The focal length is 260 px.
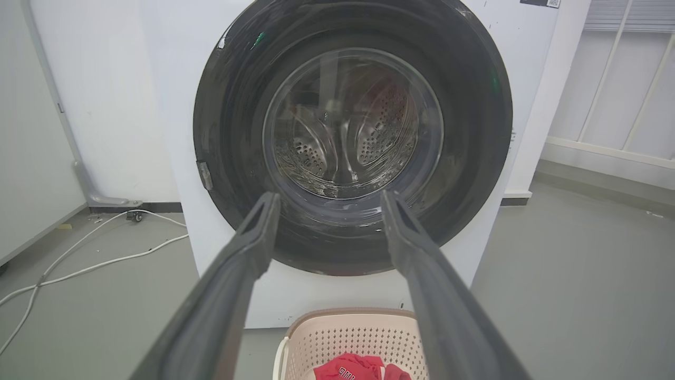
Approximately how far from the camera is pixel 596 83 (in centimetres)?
140.5

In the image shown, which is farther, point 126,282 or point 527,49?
point 126,282

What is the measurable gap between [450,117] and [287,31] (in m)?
0.270

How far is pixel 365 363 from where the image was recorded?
21.35 inches

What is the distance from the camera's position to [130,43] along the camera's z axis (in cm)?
83.3

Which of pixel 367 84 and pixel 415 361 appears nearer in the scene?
pixel 367 84

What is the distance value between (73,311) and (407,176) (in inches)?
36.93

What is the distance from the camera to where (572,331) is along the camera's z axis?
640 mm

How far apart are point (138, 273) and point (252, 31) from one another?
2.774 ft

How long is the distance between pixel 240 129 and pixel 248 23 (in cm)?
14.5

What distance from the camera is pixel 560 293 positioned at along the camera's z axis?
2.470ft

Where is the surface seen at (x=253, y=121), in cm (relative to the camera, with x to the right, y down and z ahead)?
(-12.8, -9.7, 40.4)

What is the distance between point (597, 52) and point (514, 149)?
1.607 meters

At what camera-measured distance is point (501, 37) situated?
0.374 meters

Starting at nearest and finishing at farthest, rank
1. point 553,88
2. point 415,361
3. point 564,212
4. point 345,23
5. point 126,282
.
point 345,23 → point 415,361 → point 126,282 → point 553,88 → point 564,212

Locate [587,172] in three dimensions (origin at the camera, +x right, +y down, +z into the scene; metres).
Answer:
(1.528, -0.066, 1.509)

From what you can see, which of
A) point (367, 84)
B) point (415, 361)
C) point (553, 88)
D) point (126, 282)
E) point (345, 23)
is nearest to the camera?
point (345, 23)

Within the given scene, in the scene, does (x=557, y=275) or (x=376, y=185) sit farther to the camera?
(x=557, y=275)

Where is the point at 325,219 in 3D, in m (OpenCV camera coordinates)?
(-0.021, 0.071, 0.506)

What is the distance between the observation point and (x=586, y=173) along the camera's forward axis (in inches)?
58.87

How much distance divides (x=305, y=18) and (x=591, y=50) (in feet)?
6.224

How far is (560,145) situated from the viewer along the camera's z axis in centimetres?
159.8

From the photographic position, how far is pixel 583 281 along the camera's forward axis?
79.5 centimetres
